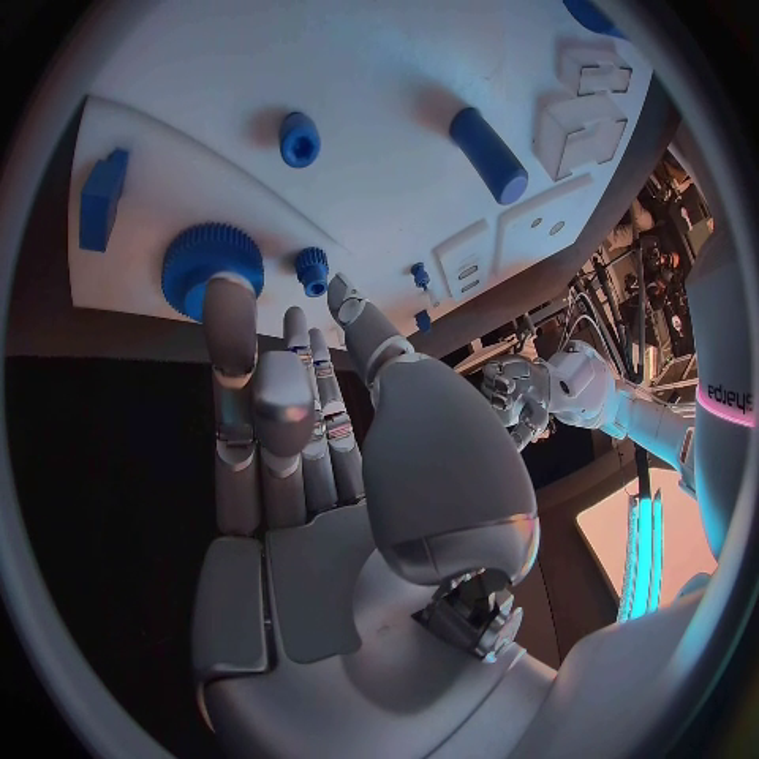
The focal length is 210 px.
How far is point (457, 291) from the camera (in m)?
0.242
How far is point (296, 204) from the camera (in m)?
0.085
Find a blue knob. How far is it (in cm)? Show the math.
Position in the image: (312, 268)
Edge pixels: (312, 247), (312, 296)
Size in pixels = 296 - 247 = 49 px
Real size ≈ 2.7 cm
Depth = focal length · real size / size in pixels = 210 · 2.7 / 49 = 11.6 cm
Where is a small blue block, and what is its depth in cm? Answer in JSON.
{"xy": [422, 320], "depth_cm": 27.8}
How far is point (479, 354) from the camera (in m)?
1.435
